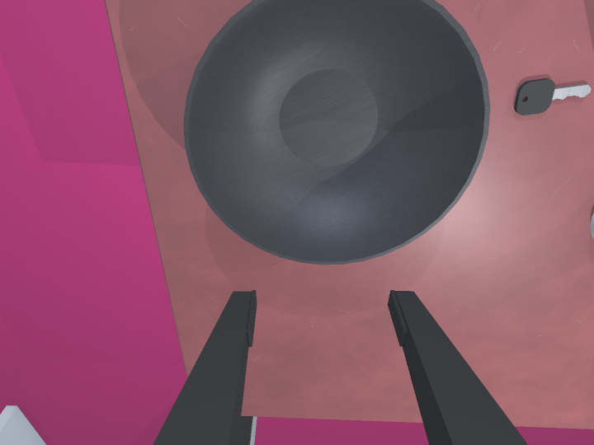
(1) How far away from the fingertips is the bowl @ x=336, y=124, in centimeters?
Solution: 18.0 cm from the fingertips.
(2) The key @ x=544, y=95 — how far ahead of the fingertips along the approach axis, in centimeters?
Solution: Something like 17.5 cm.
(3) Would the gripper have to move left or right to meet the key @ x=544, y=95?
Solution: Hmm, right.
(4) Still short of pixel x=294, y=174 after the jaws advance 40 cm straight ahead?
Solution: no
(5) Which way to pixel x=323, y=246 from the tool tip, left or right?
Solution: Right, that's it.
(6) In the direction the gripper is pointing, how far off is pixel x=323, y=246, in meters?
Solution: That'd be 0.137 m.
